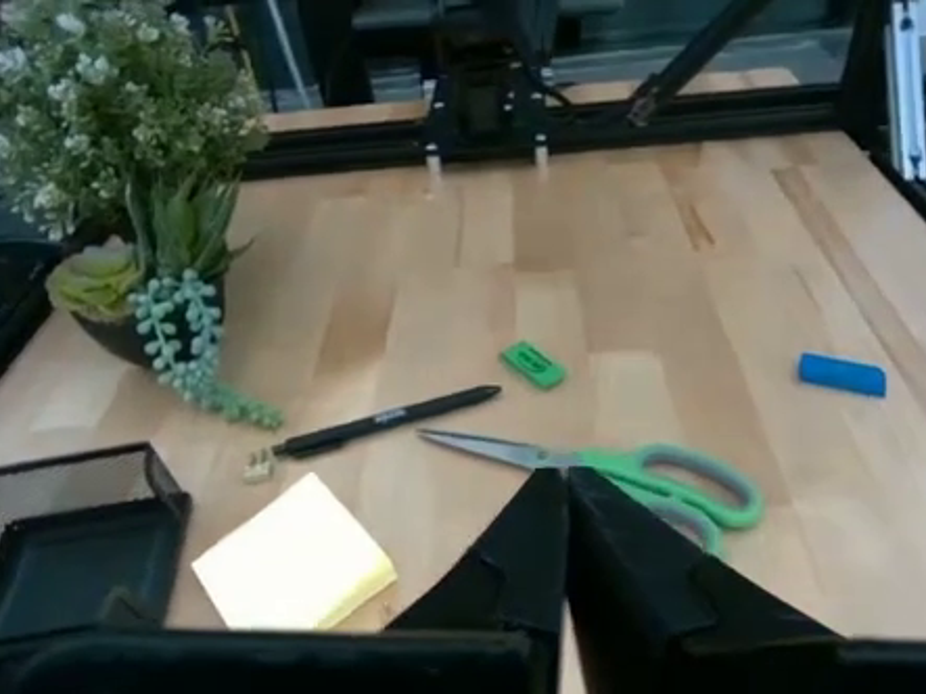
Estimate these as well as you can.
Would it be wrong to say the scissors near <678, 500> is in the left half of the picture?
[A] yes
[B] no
[A] yes
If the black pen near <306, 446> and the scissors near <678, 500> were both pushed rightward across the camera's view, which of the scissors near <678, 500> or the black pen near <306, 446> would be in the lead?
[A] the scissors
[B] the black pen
[A] the scissors
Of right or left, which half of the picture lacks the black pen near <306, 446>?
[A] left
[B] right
[B] right
